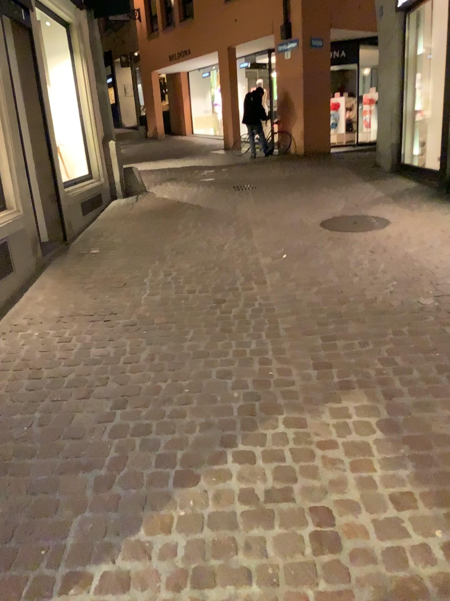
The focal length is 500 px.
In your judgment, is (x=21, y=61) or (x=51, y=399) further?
(x=21, y=61)

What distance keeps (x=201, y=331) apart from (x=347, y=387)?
1050 mm

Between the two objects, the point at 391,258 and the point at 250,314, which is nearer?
the point at 250,314

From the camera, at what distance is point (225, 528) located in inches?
66.9

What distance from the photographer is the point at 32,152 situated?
459 cm

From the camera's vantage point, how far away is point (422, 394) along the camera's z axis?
234 cm

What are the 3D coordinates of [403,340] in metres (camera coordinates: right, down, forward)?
(1.02, 0.26, 2.83)

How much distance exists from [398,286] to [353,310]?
1.71ft

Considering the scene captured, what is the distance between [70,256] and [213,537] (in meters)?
3.72

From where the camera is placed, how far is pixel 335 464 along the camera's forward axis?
1.95 metres

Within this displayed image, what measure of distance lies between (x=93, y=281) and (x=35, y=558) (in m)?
2.72

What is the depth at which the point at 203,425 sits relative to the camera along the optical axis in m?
2.24

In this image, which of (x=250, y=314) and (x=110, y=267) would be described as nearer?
(x=250, y=314)

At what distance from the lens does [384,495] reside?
178 centimetres

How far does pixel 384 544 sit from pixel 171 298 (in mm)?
2413

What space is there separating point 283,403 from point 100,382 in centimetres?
97

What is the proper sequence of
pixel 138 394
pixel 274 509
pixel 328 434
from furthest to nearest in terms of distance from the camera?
pixel 138 394 > pixel 328 434 > pixel 274 509

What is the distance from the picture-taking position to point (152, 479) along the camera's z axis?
76.3 inches

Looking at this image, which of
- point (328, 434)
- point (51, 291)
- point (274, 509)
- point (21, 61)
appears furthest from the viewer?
point (21, 61)

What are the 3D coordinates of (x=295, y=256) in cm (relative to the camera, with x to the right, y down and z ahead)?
(63, -34, 443)

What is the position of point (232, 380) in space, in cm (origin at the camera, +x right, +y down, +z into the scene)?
(4, 45, 258)

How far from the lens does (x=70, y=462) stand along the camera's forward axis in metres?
2.05

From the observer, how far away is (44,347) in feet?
10.0
